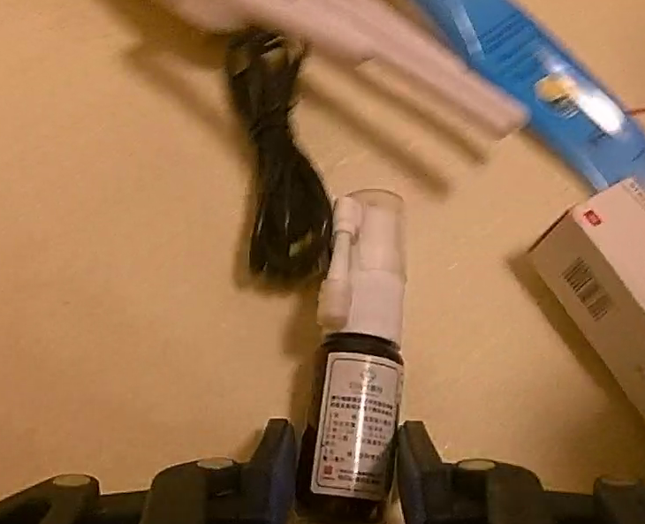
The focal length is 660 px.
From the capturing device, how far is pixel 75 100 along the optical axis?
0.220m

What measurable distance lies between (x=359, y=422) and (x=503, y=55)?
6.09 inches

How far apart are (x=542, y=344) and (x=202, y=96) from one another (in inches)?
5.55

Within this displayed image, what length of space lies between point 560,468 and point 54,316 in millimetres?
157

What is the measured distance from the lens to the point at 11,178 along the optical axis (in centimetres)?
20.4

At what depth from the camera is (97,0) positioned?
242 millimetres

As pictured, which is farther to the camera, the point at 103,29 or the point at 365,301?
the point at 103,29

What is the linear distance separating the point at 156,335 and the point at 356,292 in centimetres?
6.3

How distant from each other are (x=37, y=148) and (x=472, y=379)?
16.1 cm

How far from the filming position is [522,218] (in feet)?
0.707

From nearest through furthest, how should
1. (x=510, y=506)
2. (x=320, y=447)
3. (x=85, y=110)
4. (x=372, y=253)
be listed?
1. (x=510, y=506)
2. (x=320, y=447)
3. (x=372, y=253)
4. (x=85, y=110)

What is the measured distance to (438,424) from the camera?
0.182m

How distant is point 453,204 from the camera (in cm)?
21.5

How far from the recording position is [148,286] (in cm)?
19.2

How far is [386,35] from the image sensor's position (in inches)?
8.39

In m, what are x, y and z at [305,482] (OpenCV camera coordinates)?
(-0.004, 0.049, 0.142)

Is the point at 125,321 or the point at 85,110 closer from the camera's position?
the point at 125,321

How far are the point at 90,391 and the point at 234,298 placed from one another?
0.166 feet

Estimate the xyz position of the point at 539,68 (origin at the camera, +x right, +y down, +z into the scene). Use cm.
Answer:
(8.1, -7.4, 23.3)

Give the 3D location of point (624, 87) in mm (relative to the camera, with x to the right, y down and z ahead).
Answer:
(126, -74, 251)

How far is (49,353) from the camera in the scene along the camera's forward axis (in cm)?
18.0

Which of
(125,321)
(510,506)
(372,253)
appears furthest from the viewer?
(125,321)

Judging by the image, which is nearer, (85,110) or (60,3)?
(85,110)
